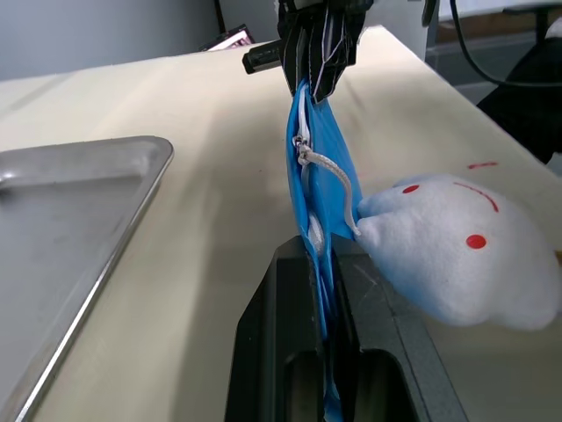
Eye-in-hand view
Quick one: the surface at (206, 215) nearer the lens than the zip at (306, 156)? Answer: nope
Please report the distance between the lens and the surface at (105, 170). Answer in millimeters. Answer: Depth: 313 millimeters.
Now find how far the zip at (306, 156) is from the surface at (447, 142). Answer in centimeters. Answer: Around 21.2 centimeters.
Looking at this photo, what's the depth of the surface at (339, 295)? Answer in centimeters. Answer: Around 6.9 centimeters.
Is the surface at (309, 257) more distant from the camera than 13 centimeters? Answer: nope
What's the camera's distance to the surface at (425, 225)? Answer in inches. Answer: Its depth is about 4.9 inches.
